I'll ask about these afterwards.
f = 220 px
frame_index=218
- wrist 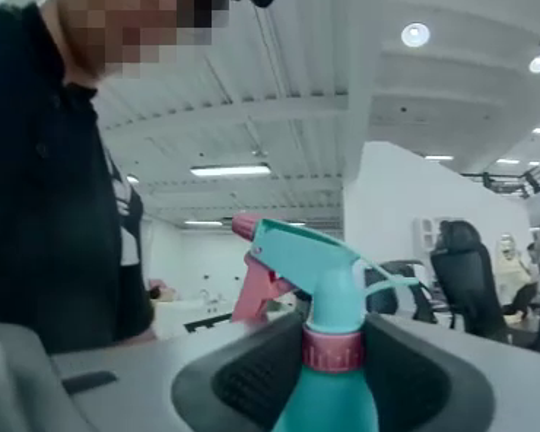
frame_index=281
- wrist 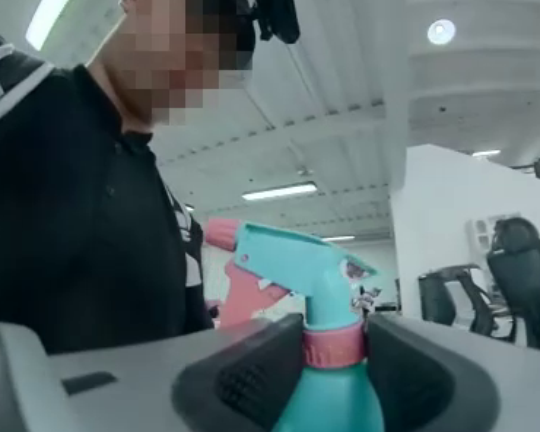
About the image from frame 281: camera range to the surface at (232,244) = 5.0 in
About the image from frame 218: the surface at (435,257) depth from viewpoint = 40.8 in
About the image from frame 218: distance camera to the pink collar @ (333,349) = 3.6 in
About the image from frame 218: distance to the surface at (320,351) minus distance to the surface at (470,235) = -26.9 in
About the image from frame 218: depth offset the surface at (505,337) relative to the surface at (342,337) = 20.4 in
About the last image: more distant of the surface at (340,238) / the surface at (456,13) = The surface at (340,238)
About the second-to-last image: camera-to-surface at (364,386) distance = 3.3 in
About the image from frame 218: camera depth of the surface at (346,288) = 3.8 in
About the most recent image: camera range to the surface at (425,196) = 101.3 in
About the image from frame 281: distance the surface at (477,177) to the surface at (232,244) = 141.1 in
